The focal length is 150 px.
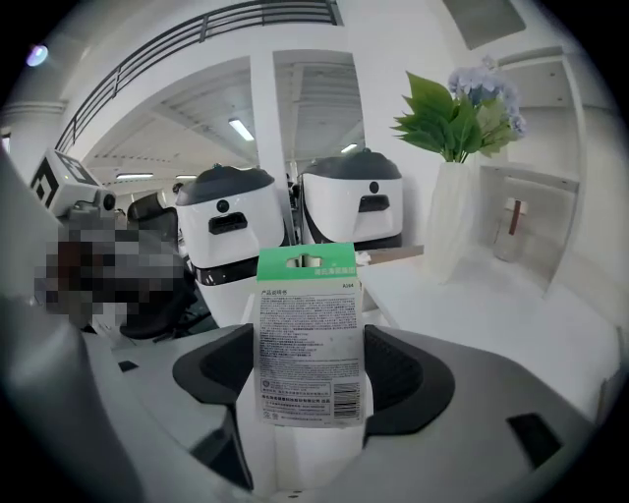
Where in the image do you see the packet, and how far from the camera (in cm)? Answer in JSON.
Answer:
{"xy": [309, 334], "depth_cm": 8.0}

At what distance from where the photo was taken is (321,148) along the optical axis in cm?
438.5

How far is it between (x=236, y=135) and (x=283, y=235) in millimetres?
3400

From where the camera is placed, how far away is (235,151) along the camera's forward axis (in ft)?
10.335

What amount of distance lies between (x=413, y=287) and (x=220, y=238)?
693 mm

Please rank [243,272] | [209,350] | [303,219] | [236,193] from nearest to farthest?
[209,350], [236,193], [243,272], [303,219]

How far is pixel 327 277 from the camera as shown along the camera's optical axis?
3.49 inches

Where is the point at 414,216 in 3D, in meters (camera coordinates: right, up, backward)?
(0.600, 0.214, -0.779)

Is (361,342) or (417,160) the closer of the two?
(361,342)

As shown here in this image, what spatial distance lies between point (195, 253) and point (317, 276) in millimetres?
729

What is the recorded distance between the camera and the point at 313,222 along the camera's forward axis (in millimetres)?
752

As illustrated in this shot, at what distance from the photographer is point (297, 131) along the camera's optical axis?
303.8 centimetres

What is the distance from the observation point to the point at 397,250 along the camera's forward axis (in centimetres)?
53.5

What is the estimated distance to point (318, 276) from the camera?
0.292 ft

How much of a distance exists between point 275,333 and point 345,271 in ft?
0.186

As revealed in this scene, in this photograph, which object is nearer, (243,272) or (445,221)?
(445,221)

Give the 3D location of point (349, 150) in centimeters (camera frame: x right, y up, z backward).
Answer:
(114.2, 328.8, -419.4)

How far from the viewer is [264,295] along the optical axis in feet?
0.291
